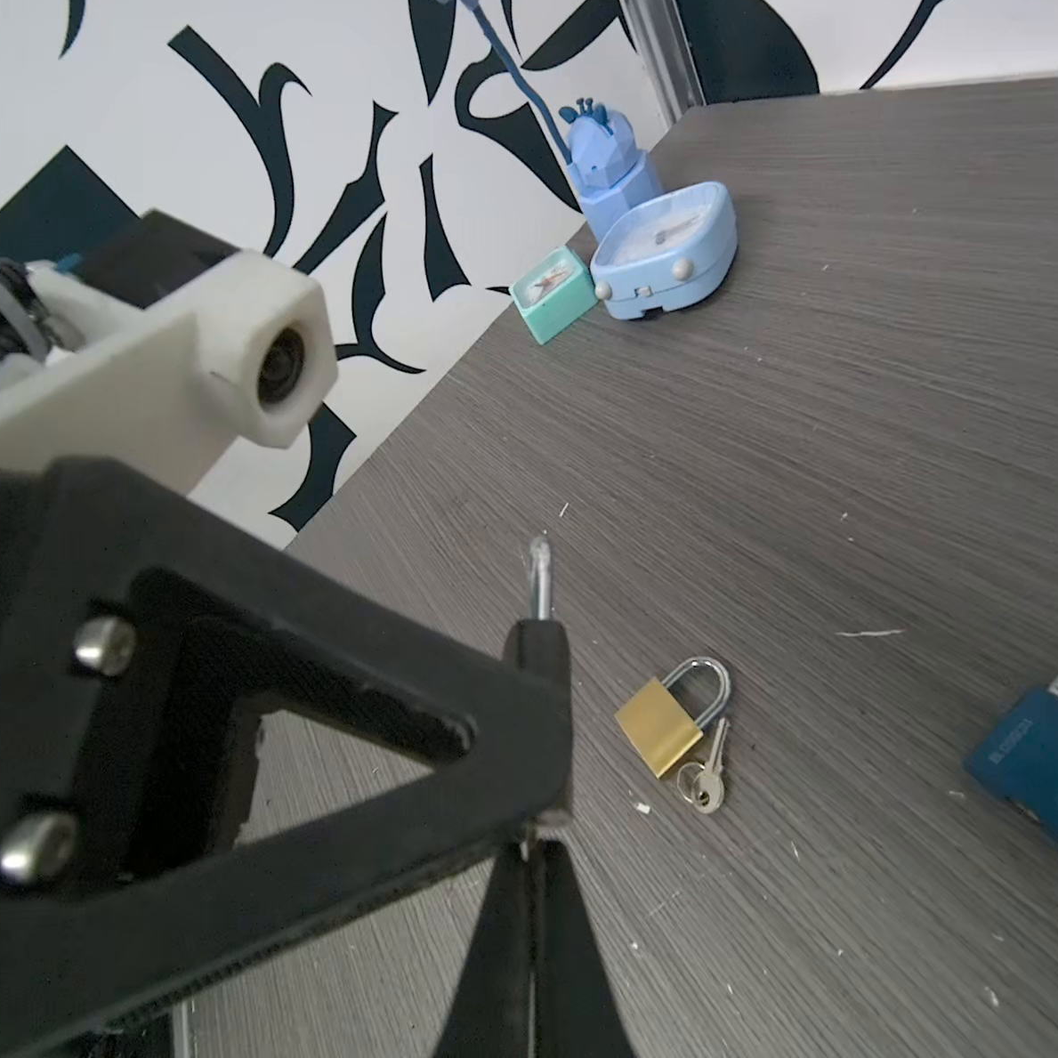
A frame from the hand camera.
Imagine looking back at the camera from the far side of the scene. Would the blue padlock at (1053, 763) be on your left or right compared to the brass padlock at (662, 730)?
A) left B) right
A) left
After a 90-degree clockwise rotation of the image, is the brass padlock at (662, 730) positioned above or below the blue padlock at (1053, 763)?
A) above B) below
A) above
